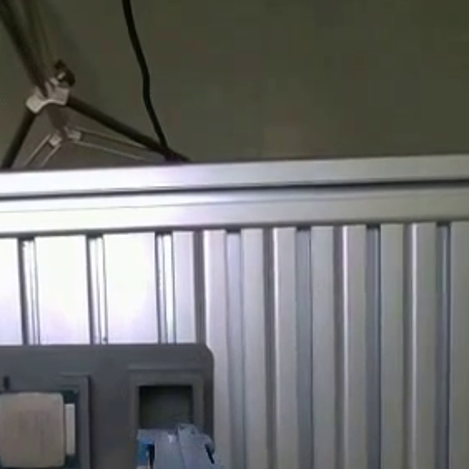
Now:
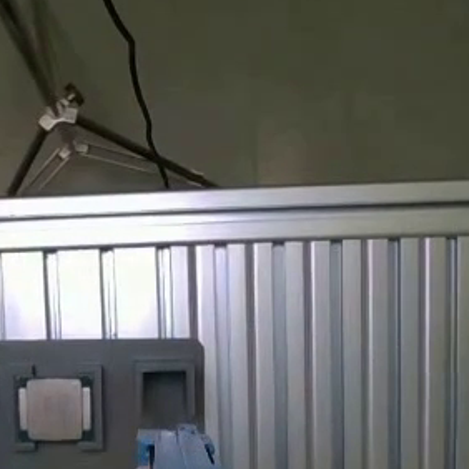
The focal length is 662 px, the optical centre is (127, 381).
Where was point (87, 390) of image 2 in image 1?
[71, 406]
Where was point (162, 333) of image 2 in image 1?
[162, 337]
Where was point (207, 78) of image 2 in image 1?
[208, 62]
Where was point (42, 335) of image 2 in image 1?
[17, 339]
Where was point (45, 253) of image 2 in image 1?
[21, 240]
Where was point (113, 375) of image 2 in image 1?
[103, 388]
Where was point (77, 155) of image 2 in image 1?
[69, 142]
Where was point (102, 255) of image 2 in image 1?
[89, 242]
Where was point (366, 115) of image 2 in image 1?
[378, 102]
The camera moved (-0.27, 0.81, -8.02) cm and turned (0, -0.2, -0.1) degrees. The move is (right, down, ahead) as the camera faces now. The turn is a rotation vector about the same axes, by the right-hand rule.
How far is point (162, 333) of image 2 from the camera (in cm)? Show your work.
In image 1: (162, 337)
Lens distortion: small
Without the rotation = (162, 337) rotated by (0, 0.2, 0.1) degrees = (164, 337)
Parallax in y = 337 - 333 = 4 px, too small to triangulate
Depth ~ 45.9 cm
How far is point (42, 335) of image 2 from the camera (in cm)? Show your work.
In image 1: (17, 339)
Lens distortion: small
Without the rotation = (17, 339) rotated by (0, 0.2, 0.1) degrees = (19, 339)
Parallax in x = 19 - 42 = -23 px
Pixels from centre = 19 - 127 = -108 px
Depth = (focal length * move right - pixels from centre * move ahead) / parallax = (662 * (-0.27) - (-108) * (-8.02)) / (-23) = (-178.74 - 866.16) / (-23) = -1044.9 / (-23) = 45.4 cm
